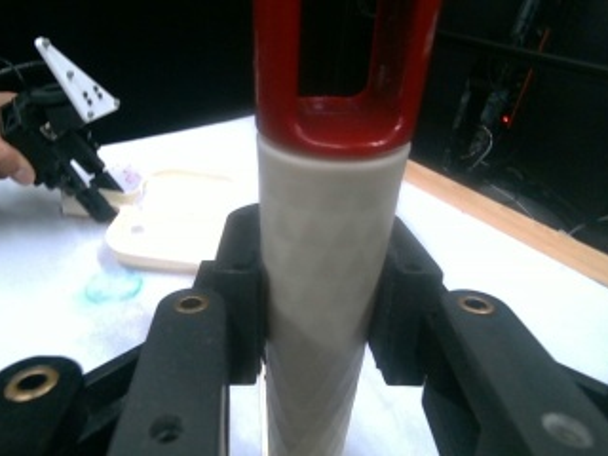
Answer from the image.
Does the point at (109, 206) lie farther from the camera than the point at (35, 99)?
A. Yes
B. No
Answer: A
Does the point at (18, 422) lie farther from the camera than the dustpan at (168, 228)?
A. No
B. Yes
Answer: A
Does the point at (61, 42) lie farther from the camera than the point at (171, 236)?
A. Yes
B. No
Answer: A
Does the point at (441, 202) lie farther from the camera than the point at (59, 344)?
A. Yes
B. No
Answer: A
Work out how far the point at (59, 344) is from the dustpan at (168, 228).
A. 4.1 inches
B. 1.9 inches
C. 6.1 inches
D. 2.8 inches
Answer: C
